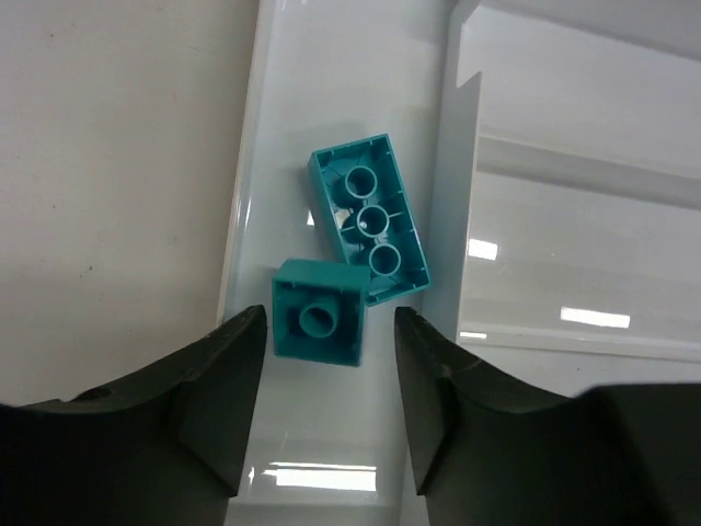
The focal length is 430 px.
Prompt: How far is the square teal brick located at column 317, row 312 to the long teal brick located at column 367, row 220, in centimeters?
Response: Estimated: 4.6 cm.

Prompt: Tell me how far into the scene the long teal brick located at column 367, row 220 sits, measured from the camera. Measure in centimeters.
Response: Maybe 17.4 cm.

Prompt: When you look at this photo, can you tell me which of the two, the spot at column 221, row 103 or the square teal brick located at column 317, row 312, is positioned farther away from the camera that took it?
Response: That would be the spot at column 221, row 103.

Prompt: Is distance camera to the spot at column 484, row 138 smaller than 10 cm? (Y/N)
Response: N

